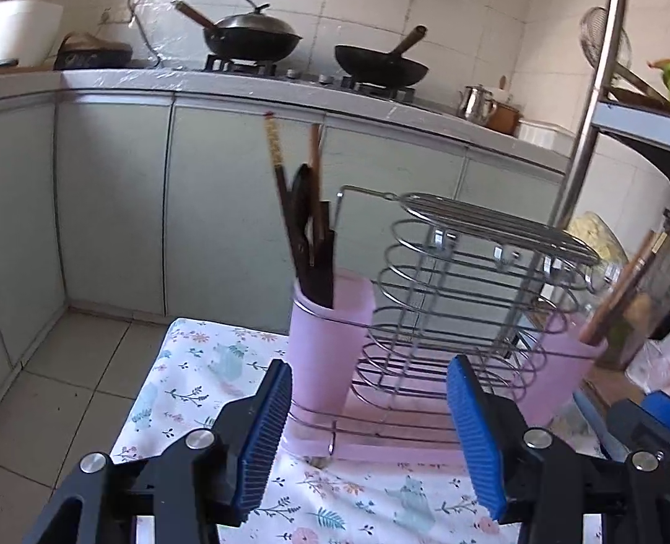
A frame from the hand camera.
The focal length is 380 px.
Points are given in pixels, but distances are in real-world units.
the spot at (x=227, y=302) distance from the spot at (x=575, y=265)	40.0 in.
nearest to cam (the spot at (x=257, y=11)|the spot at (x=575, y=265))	The spot at (x=575, y=265).
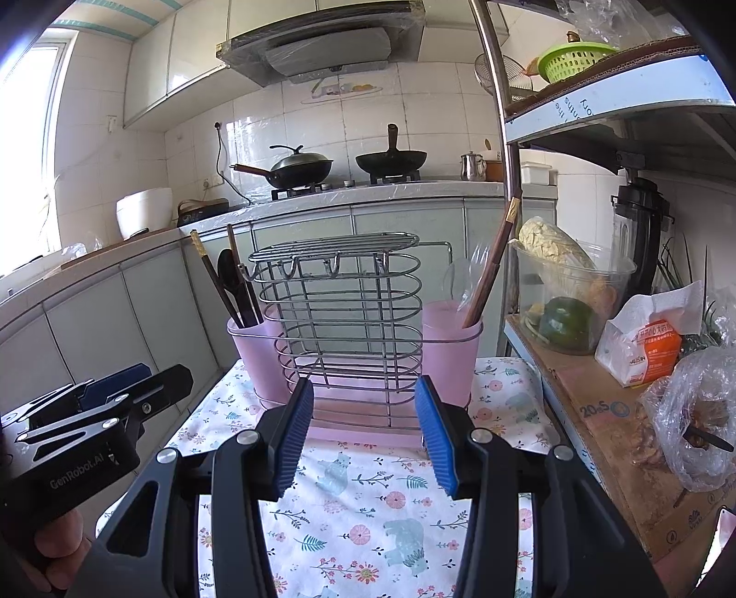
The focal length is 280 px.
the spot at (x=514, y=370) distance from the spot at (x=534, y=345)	3.2 in.
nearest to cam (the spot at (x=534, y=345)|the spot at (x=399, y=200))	The spot at (x=534, y=345).
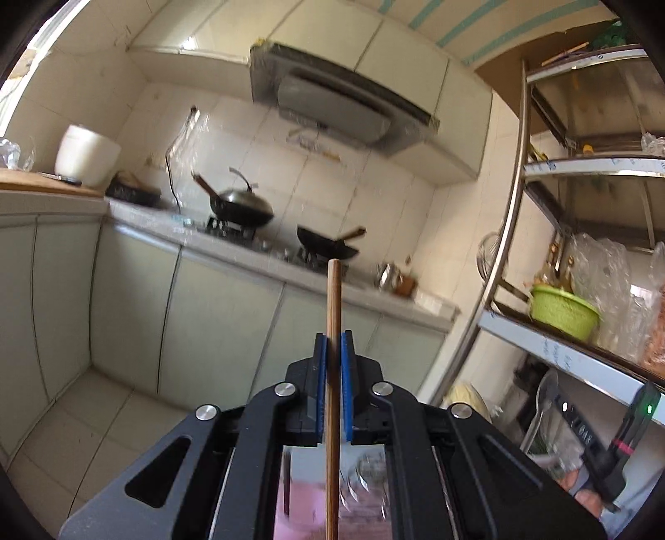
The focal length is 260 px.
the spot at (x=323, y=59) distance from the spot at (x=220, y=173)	32.2 in.
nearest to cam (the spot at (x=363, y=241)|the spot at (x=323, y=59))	The spot at (x=323, y=59).
